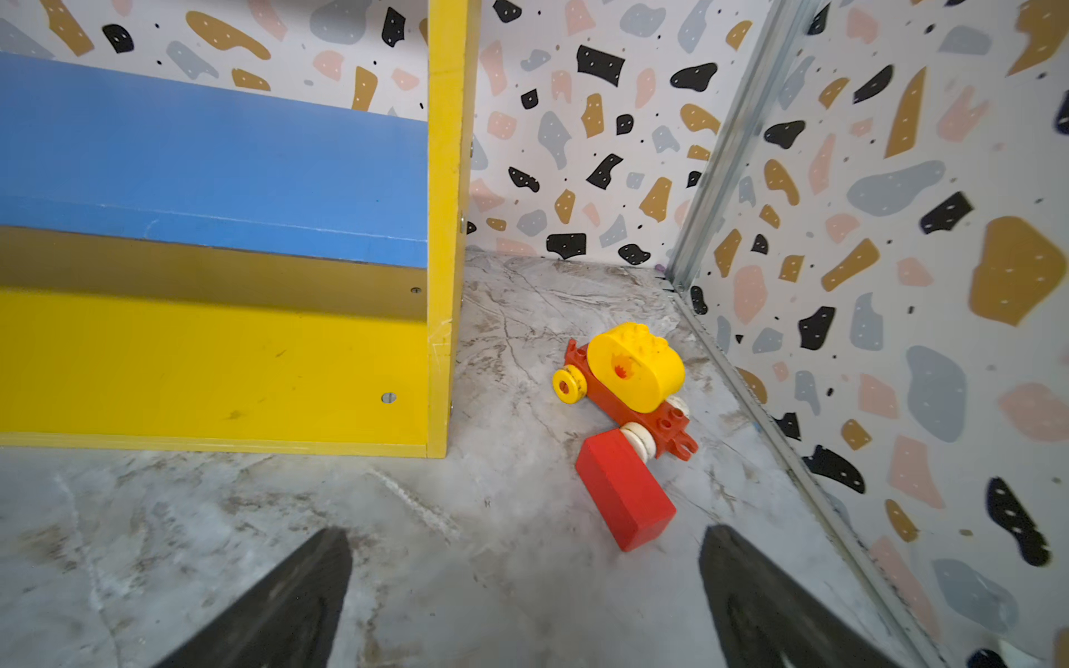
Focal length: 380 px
Q1. Does the width of the red block located at (629, 497) exceed 2cm?
(A) Yes
(B) No
A1. (A)

Q2. Find the depth of the blue board.
(A) 17.2cm
(B) 8.8cm
(C) 4.5cm
A2. (A)

